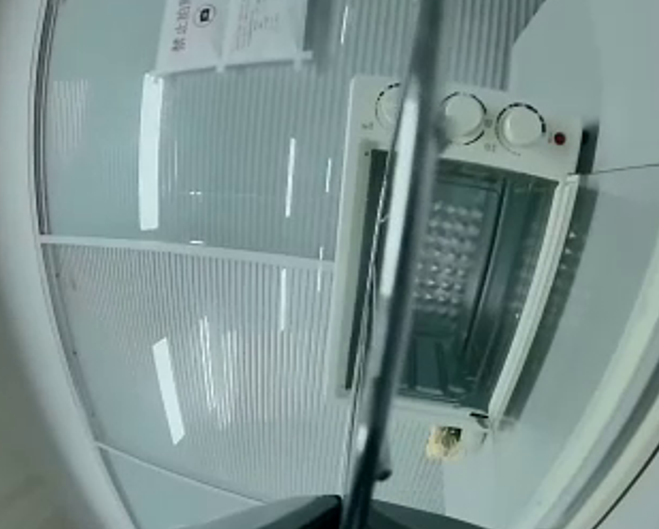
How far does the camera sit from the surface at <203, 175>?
I'd say 0.910 meters.

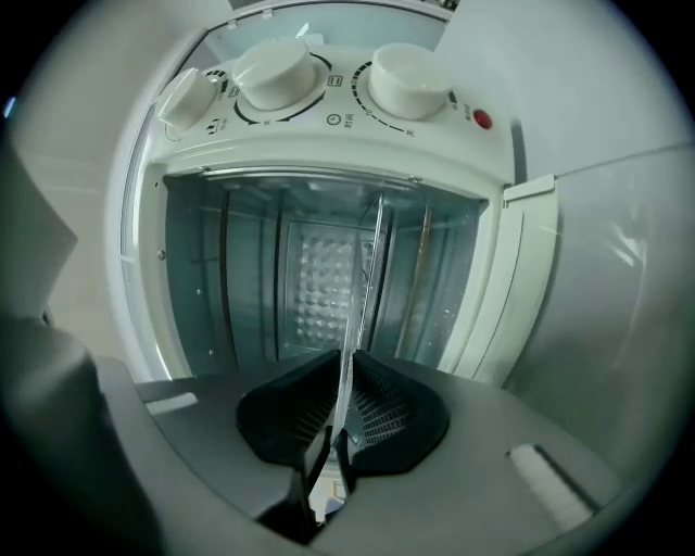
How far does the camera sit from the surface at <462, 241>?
I'd say 0.104 meters.

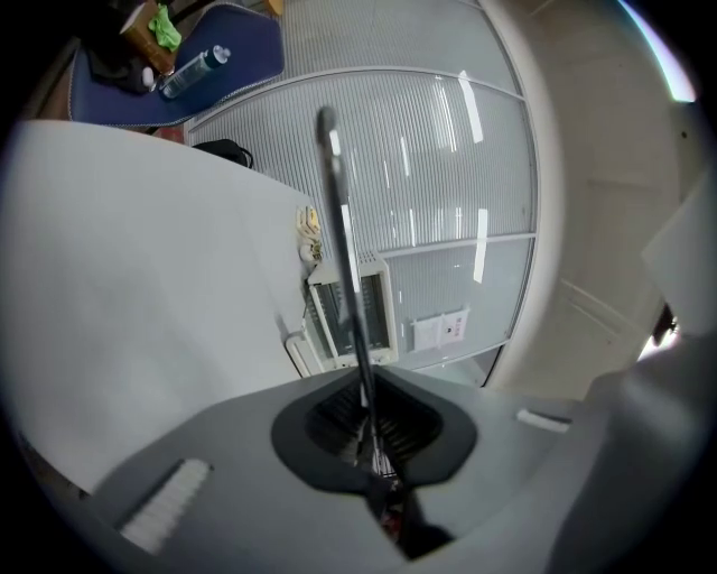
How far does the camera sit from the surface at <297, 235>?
I'd say 0.524 meters.

